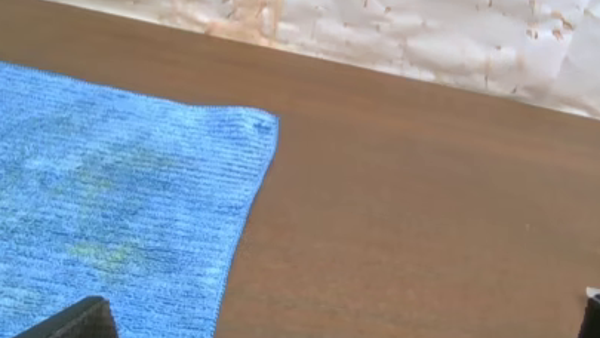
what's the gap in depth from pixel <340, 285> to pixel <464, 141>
17cm
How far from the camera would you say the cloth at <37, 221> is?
32cm
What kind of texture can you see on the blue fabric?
Fine ribbed lines
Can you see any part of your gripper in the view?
Yes, dark gripper tips show at the bottom corners.
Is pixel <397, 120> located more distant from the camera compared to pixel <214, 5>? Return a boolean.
False
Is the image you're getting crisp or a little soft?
A little soft
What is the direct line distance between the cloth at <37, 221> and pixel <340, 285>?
20cm
